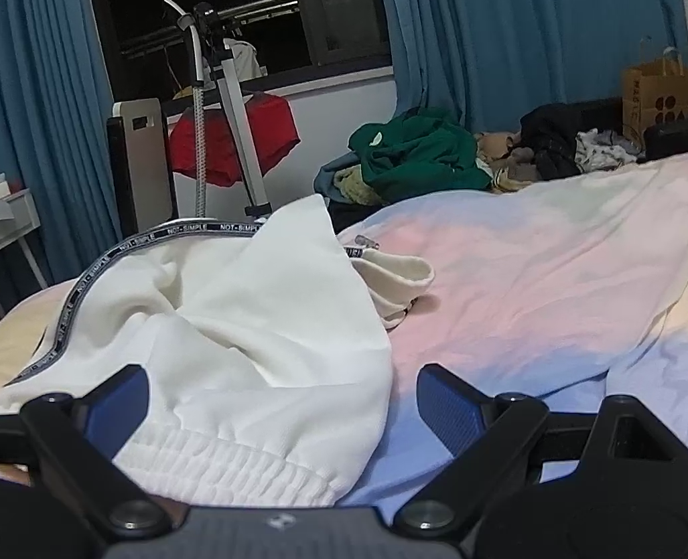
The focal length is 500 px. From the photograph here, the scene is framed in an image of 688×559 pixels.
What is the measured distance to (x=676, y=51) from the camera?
1.642 meters

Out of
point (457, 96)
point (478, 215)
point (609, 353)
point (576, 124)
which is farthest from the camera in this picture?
point (457, 96)

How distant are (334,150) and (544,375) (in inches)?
63.03

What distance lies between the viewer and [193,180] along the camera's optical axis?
1.649 meters

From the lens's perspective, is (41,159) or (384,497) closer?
(384,497)

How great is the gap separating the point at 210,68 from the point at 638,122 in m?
1.511

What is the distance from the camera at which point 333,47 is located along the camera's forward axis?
1880mm

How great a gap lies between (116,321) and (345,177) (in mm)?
1336

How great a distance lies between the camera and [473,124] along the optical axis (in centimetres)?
178.8

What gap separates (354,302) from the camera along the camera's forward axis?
1.498 ft

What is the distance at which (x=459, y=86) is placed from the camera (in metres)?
1.745

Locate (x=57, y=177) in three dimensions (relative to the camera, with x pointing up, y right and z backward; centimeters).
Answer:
(42.7, -118.7, -181.9)

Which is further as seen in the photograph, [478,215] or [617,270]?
[478,215]

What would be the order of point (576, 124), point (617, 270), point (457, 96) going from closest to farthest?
point (617, 270) < point (576, 124) < point (457, 96)

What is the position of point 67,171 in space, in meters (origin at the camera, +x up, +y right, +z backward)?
(0.445, -1.126, -1.803)

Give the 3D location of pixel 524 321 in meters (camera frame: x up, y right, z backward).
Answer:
(-0.042, 0.180, -0.473)

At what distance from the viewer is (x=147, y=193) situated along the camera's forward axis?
124.1 centimetres

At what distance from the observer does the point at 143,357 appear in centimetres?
34.2

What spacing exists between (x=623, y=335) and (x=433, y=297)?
8.59 inches

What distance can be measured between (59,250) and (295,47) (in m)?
1.341

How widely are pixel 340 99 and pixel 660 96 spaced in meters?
1.234

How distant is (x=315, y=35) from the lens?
1848 millimetres

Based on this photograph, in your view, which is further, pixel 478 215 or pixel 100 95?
pixel 100 95
